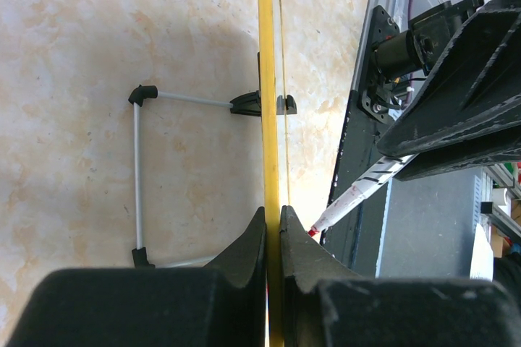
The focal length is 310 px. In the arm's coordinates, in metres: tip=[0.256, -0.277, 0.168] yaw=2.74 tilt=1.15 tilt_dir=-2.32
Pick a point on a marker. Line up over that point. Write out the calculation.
Marker: pixel (388, 165)
Going straight down, the gripper lands at: (167, 218)
Error right in the picture ≈ 0.039 m
Error up in the picture ≈ 0.022 m
Picture right, in the arm's axes = (cos(yaw), sin(yaw)) = (cos(2.74), sin(2.74)) = (-0.920, 0.391)
Picture up, in the arm's axes = (-sin(yaw), cos(yaw)) = (-0.391, -0.920)
Move = error right × picture right + error up × picture up = 0.039 × (-0.920, 0.391) + 0.022 × (-0.391, -0.920) = (-0.044, -0.005) m
Target = tip + move = (0.256, -0.277) + (-0.044, -0.005) = (0.212, -0.282) m
Distance to move = √((-0.044)² + (-0.005)²) = 0.044 m
Already lined up (within 0.02 m)? 0.044 ≥ 0.02, so no
